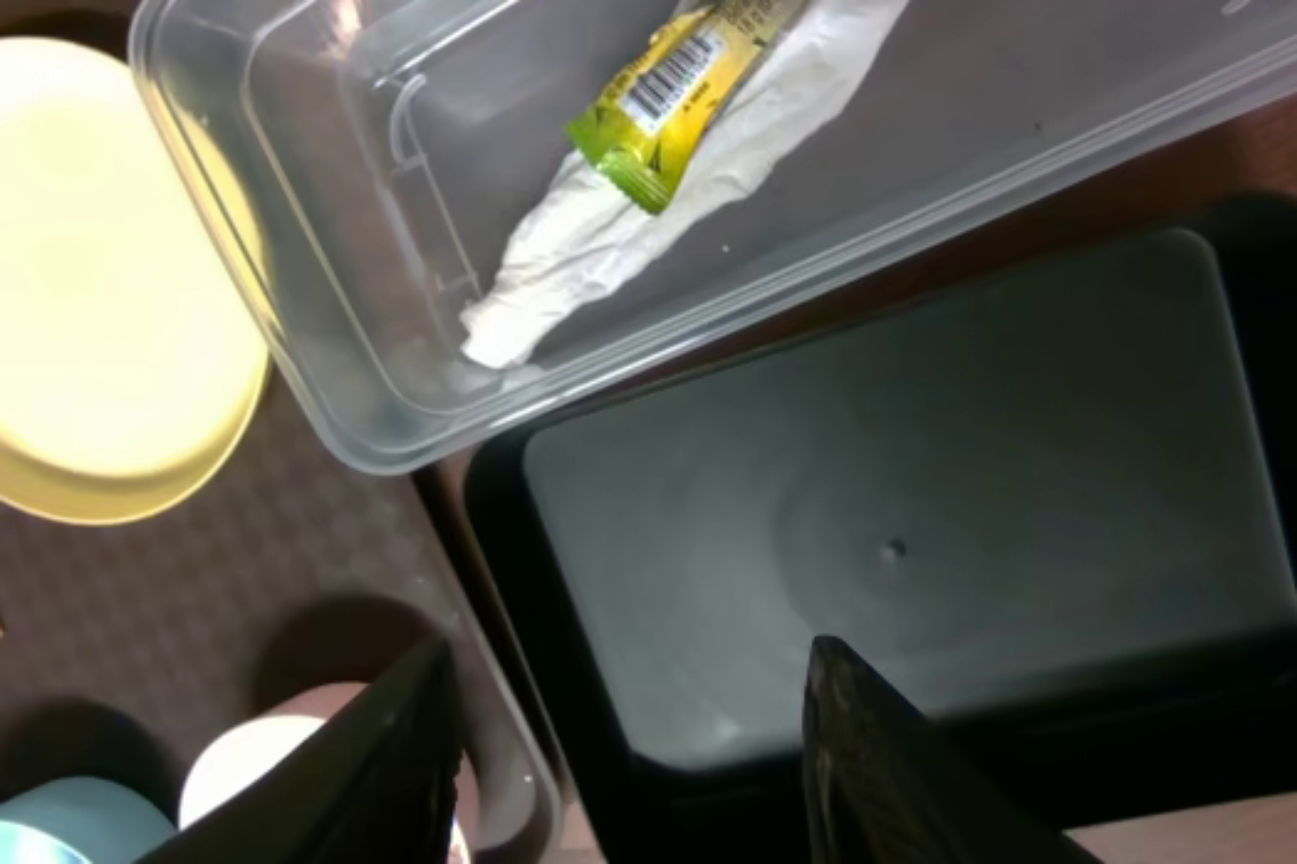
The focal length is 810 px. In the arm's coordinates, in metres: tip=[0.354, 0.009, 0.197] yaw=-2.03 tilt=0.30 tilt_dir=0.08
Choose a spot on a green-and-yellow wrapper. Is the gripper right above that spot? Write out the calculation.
Green-and-yellow wrapper: pixel (689, 73)
Spot straight below the gripper: (712, 415)
Offset right in the picture ≈ -0.007 m
Offset up in the picture ≈ 0.108 m
Picture right, in the arm's axes = (cos(yaw), sin(yaw)) = (cos(-2.03), sin(-2.03)) = (-0.443, -0.896)
Picture up, in the arm's axes = (-sin(yaw), cos(yaw)) = (0.896, -0.443)
Move = offset right * picture right + offset up * picture up = -0.007 * (-0.443, -0.896) + 0.108 * (0.896, -0.443) = (0.100, -0.042) m
Target = tip + move = (0.354, 0.009) + (0.100, -0.042) = (0.454, -0.033) m
Distance to move = sqrt(0.100^2 + (-0.042)^2) = 0.108 m
Lined up (within 0.02 m)? 0.108 >= 0.02, so no
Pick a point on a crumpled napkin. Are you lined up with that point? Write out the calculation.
Crumpled napkin: pixel (577, 246)
Spot straight below the gripper: (712, 415)
Offset right in the picture ≈ -0.045 m
Offset up in the picture ≈ 0.060 m
Picture right, in the arm's axes = (cos(yaw), sin(yaw)) = (cos(-2.03), sin(-2.03)) = (-0.443, -0.896)
Picture up, in the arm's axes = (-sin(yaw), cos(yaw)) = (0.896, -0.443)
Move = offset right * picture right + offset up * picture up = -0.045 * (-0.443, -0.896) + 0.060 * (0.896, -0.443) = (0.074, 0.014) m
Target = tip + move = (0.354, 0.009) + (0.074, 0.014) = (0.428, 0.023) m
Distance to move = sqrt(0.074^2 + 0.014^2) = 0.075 m
Lined up (within 0.02 m)? 0.075 >= 0.02, so no
